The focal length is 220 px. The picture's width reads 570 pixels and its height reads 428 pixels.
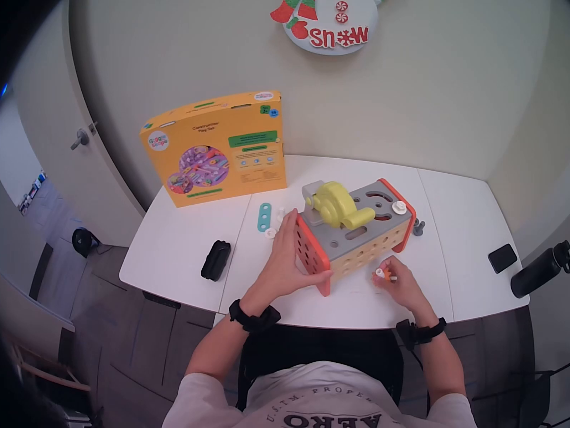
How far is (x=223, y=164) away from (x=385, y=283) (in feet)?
1.74

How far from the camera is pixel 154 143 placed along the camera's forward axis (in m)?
0.51

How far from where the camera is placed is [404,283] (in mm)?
386

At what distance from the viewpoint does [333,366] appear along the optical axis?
0.44 metres

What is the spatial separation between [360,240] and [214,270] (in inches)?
14.96

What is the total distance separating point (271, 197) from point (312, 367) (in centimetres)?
51.1

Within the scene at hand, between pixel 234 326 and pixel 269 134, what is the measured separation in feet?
1.51

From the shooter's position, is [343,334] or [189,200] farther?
[189,200]

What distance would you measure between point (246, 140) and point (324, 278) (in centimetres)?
40.2

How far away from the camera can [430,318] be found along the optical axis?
0.32 metres

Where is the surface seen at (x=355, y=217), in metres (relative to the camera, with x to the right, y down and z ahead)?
(0.087, 0.004, 0.263)

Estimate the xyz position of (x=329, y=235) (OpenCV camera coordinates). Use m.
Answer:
(0.084, 0.041, 0.411)

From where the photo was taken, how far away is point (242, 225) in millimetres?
645

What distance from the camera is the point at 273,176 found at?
2.208 feet

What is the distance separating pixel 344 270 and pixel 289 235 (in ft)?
0.47

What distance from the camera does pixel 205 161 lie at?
0.60m

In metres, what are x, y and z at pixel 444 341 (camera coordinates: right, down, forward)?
(0.303, 0.253, 0.290)

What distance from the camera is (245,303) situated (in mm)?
373

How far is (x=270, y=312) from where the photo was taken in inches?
16.36
